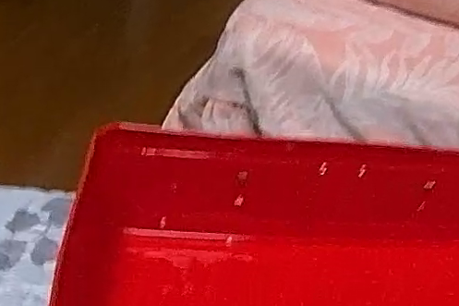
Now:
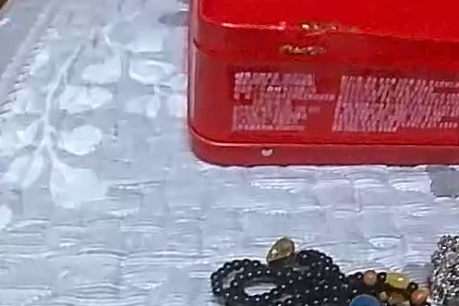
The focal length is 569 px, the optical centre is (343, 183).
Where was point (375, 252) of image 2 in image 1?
out of view
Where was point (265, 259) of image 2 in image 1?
out of view
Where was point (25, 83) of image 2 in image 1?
out of view
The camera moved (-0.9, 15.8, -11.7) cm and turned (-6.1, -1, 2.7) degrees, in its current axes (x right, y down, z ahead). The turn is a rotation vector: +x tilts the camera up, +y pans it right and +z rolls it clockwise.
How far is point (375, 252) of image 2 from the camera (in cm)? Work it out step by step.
Match in image 1: out of view, so can't triangulate
Depth ~ 22.6 cm
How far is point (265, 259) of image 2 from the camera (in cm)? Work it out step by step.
Match in image 1: out of view, so can't triangulate
Depth ~ 21.3 cm
